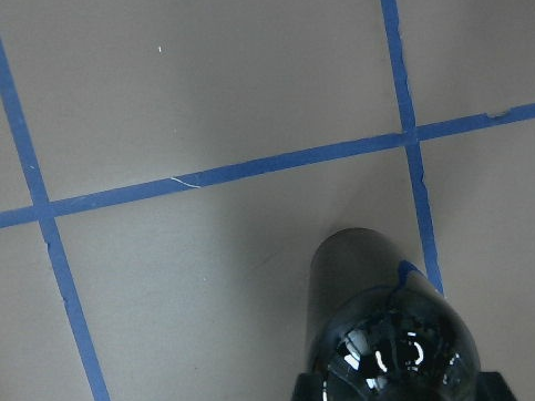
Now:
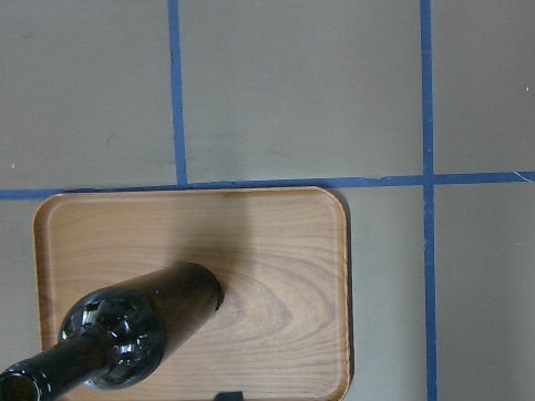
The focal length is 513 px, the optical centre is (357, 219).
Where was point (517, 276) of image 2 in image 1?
[212, 323]
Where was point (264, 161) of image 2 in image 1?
out of view
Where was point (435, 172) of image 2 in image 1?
[51, 198]
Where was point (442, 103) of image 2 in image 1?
[33, 91]
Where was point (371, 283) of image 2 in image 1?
[1, 372]
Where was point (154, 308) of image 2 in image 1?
out of view
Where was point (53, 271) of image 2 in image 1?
out of view
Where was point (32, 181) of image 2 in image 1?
out of view
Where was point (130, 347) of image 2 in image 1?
out of view
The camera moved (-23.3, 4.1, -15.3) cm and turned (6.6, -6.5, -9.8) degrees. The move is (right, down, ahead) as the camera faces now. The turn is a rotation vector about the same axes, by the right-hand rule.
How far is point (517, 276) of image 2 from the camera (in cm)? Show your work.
Same point in image 1: (212, 323)
Lens distortion: small
Without the rotation = (212, 323) rotated by (-6.6, 6.5, 9.8) degrees = (249, 361)
Parallax in x = 249 - 517 = -268 px
Pixels from centre = 249 - 357 = -108 px
Depth = (focal length * move right - pixels from centre * move ahead) / parallax = (513 * (-23.3) - (-108) * (-15.3)) / (-268) = (-11952.9 - 1652.4) / (-268) = -13605.3 / (-268) = 50.8 cm
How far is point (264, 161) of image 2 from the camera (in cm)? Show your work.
Same point in image 1: out of view, so can't triangulate
Estimated depth: about 50.8 cm
